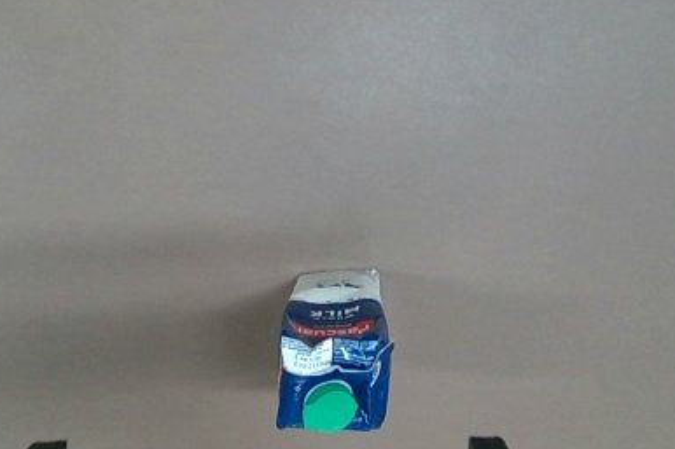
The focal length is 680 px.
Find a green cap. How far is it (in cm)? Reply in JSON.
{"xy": [331, 402], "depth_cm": 41.7}
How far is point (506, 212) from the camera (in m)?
0.606
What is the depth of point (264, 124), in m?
0.601
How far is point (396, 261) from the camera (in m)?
0.613
